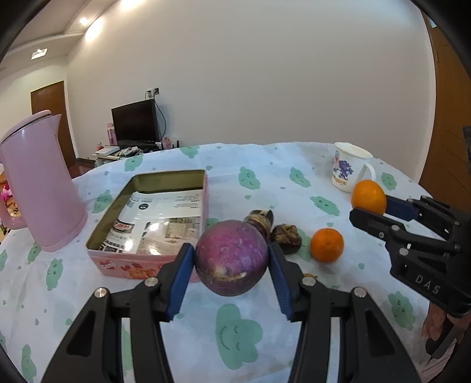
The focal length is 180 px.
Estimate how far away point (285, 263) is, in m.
0.092
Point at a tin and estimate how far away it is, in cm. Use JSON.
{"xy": [141, 265], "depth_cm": 16.9}
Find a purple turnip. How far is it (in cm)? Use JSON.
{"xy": [232, 257], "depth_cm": 9.5}
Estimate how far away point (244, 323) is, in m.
0.148
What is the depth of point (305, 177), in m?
0.409
